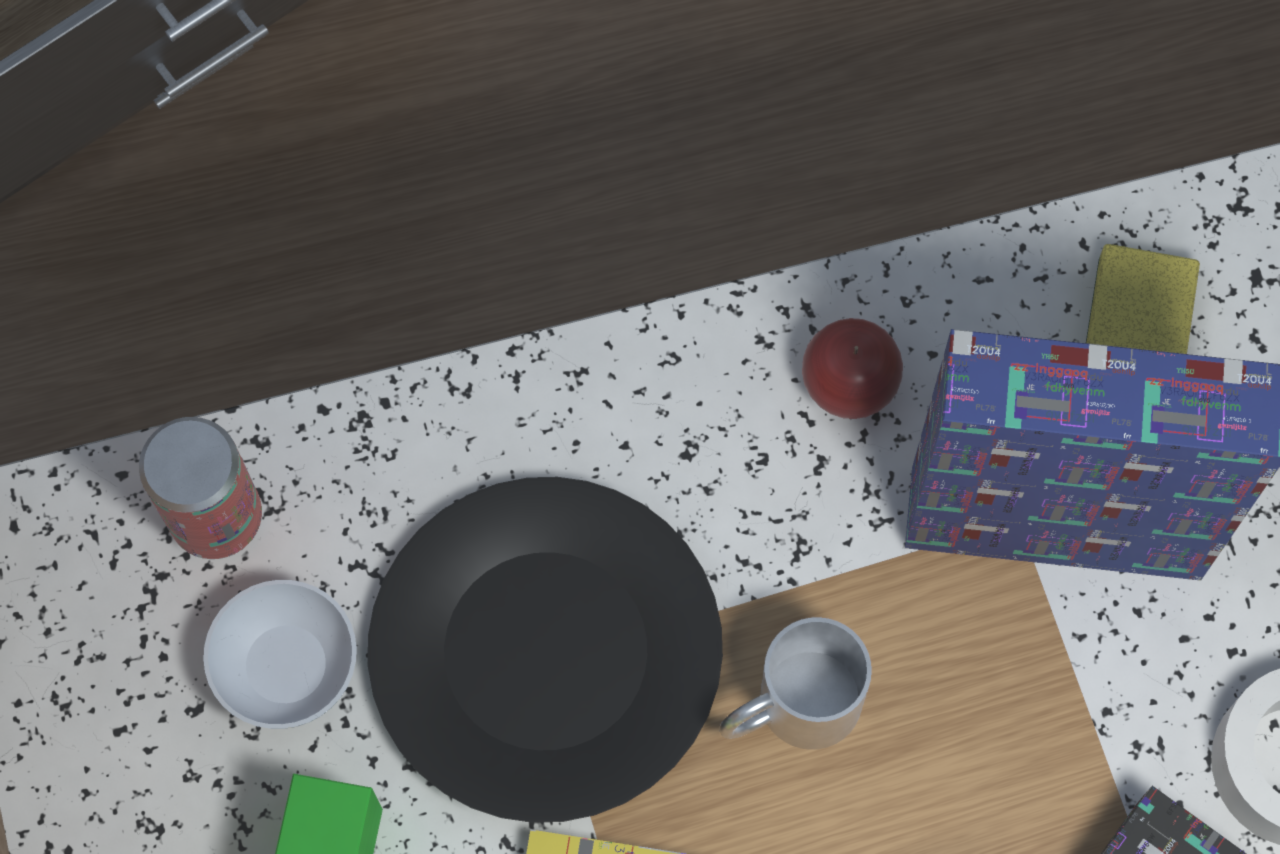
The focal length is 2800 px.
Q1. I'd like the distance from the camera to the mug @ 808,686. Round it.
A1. roughly 1.9 meters

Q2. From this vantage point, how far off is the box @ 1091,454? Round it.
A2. roughly 1.7 meters

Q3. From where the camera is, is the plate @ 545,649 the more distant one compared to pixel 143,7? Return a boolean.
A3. false

